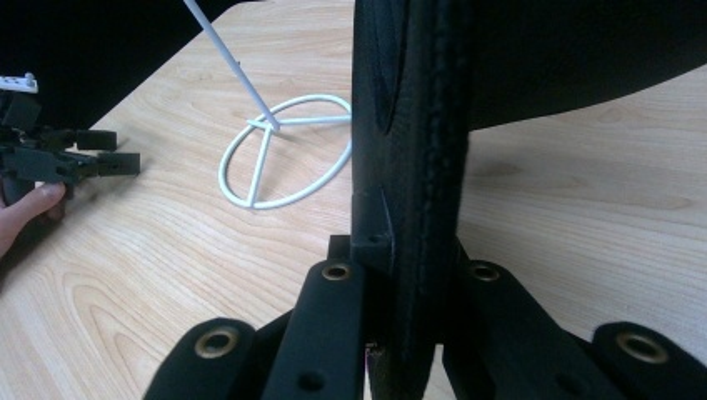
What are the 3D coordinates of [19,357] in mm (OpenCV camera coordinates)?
(-260, 123, 282)

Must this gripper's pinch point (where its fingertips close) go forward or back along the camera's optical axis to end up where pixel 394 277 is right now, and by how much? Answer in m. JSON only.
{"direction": "back", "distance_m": 0.039}

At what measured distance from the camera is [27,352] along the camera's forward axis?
11.12 inches

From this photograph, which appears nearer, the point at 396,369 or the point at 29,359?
the point at 396,369

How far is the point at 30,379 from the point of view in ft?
0.866

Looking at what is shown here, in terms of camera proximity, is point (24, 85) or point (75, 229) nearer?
point (24, 85)

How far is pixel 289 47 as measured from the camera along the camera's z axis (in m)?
0.458

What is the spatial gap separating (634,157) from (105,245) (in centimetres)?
41.8

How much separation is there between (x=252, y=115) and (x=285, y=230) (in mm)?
173

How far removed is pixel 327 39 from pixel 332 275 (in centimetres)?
41.8

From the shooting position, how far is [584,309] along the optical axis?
173 mm

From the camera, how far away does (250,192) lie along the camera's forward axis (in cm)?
29.1

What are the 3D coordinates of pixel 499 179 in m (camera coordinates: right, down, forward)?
(0.094, -0.013, 0.233)

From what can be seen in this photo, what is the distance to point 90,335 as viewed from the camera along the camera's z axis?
10.65 inches

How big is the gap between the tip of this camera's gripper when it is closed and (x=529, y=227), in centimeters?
13.2

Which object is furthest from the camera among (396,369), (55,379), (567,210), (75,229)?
(75,229)

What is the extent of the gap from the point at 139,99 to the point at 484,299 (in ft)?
1.932

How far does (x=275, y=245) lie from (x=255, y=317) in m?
0.053

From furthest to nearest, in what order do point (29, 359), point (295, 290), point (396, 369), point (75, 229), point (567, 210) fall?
point (75, 229) > point (29, 359) > point (295, 290) > point (567, 210) > point (396, 369)

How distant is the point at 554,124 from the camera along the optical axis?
0.244 m

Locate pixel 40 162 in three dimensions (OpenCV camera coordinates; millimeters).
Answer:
(-283, -34, 326)

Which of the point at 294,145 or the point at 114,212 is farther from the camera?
the point at 114,212

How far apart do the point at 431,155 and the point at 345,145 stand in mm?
259

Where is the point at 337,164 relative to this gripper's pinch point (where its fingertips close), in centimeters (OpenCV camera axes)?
(-2.1, -3.4, 17.5)

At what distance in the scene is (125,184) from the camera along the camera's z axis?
1.279 feet

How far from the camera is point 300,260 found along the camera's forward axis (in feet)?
0.809

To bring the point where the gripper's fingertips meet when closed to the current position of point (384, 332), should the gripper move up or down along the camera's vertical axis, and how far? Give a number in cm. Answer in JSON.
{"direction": "down", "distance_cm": 2.3}
